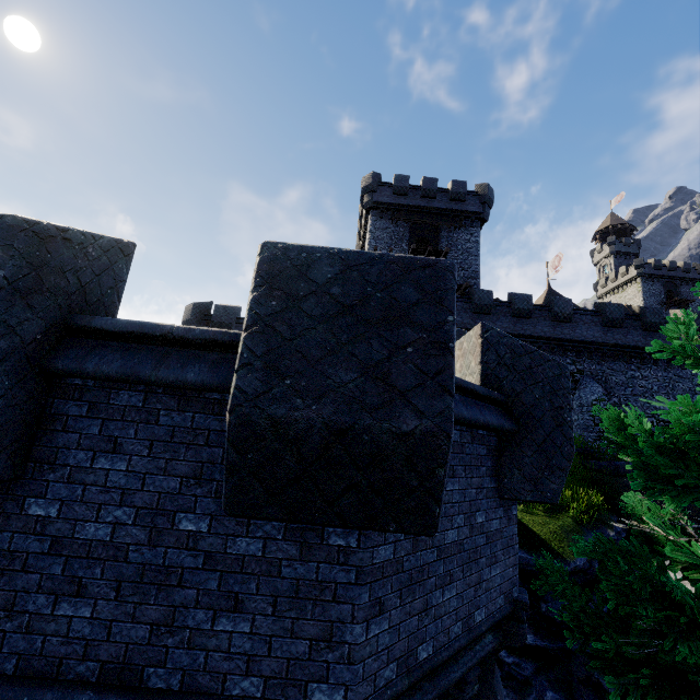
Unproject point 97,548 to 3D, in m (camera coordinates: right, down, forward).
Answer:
(-1.81, 1.43, 2.52)

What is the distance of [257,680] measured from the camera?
236 cm

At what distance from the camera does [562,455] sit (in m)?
4.45

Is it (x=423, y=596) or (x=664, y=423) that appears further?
(x=664, y=423)

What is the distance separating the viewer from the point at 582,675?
9.79 meters

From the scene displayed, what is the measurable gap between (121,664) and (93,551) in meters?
0.75

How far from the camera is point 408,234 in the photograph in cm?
3028

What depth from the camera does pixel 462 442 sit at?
3801 mm

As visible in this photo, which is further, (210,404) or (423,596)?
(423,596)

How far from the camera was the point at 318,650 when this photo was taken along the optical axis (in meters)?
2.42

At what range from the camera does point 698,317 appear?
26234 mm

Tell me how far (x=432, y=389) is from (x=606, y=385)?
1187 inches

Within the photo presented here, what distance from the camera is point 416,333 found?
7.35 ft

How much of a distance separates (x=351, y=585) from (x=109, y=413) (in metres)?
2.25

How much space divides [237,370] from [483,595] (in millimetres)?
3738

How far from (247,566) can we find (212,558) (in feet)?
0.85

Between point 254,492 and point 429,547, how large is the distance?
6.18 ft

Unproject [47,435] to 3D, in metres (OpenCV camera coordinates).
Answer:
(-2.32, 0.66, 2.69)

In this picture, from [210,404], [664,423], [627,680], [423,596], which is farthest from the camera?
[664,423]

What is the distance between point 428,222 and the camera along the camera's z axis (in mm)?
30078

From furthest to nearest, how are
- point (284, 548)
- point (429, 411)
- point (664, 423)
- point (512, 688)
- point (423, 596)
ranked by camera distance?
point (664, 423) > point (512, 688) > point (423, 596) > point (284, 548) > point (429, 411)

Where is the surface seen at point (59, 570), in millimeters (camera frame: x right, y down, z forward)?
(-2053, 1558, 2475)

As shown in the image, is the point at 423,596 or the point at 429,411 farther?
the point at 423,596
